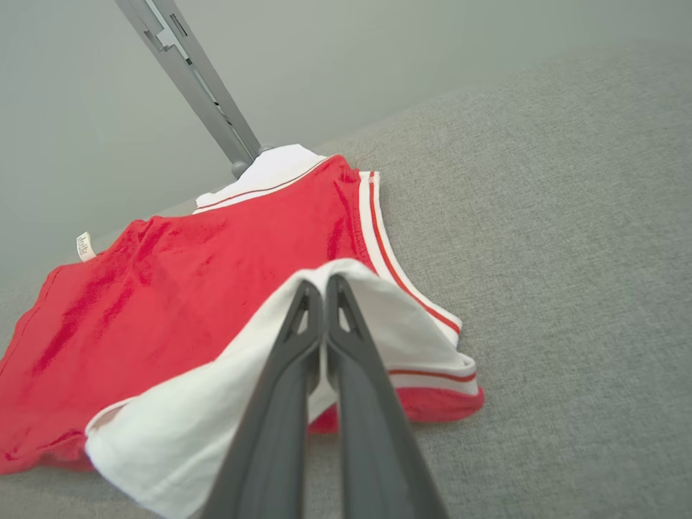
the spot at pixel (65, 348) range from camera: 30 cm
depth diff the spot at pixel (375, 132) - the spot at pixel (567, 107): 8 cm
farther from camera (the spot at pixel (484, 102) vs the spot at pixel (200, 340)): the spot at pixel (484, 102)
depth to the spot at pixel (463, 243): 23 cm
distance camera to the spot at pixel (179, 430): 11 cm
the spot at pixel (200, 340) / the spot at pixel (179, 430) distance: 14 cm
